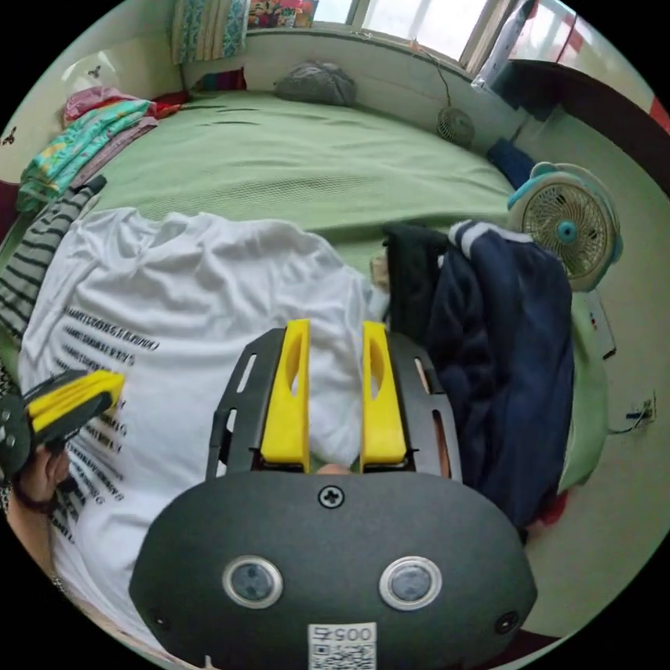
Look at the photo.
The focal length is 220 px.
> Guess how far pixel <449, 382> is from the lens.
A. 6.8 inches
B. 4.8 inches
B
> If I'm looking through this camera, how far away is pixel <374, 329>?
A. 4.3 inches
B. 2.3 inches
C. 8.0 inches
A
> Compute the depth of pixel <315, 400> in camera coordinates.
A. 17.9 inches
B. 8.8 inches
B
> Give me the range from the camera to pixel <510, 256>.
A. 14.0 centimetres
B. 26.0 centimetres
A
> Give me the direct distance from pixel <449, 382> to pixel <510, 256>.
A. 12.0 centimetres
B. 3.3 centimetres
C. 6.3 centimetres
A
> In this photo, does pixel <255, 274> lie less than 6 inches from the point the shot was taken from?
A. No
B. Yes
A
